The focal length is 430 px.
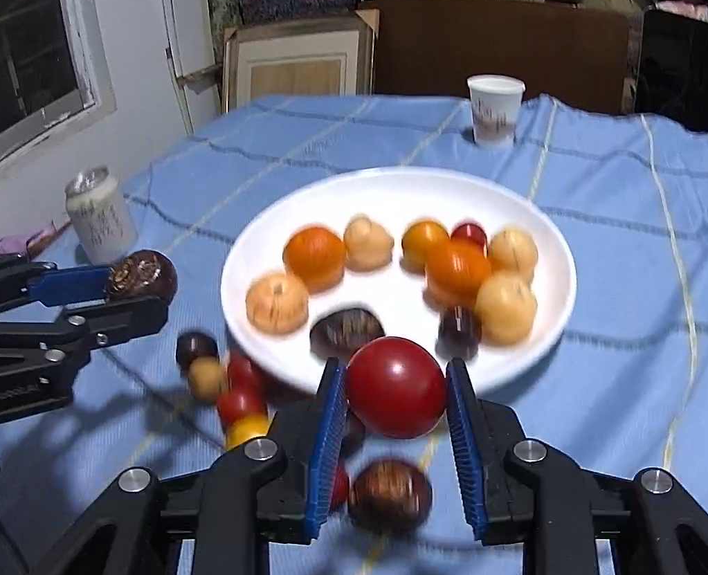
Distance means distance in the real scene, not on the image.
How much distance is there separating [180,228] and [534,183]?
1.295 ft

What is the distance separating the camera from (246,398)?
23.8 cm

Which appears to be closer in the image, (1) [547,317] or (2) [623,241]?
(1) [547,317]

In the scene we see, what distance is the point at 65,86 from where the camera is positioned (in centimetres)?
108.6

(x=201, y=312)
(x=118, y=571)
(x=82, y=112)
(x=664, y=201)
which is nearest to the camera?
(x=118, y=571)

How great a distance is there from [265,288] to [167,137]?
1.481 metres

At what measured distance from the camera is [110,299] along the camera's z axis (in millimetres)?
185

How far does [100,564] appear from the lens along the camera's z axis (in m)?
0.050

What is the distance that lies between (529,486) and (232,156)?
58.0 centimetres

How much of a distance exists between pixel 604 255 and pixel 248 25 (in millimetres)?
1706

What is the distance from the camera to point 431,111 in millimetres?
622

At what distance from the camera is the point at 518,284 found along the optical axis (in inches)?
10.12

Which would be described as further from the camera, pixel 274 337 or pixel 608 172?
pixel 608 172

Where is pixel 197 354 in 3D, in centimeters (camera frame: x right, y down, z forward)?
(-10.6, 4.6, 27.3)

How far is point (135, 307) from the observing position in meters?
0.176

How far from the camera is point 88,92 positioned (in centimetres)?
116.8

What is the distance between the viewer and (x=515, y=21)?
106.2 cm

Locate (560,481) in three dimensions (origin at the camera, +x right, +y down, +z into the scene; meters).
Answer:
(0.035, 0.035, 0.064)

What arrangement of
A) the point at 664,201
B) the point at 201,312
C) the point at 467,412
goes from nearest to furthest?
the point at 467,412
the point at 201,312
the point at 664,201

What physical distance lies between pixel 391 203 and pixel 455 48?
109.1 centimetres

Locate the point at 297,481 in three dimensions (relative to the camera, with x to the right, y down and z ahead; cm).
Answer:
(-1.1, 3.6, 7.3)

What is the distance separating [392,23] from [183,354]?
1.348 meters

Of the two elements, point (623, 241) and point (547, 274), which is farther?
point (623, 241)
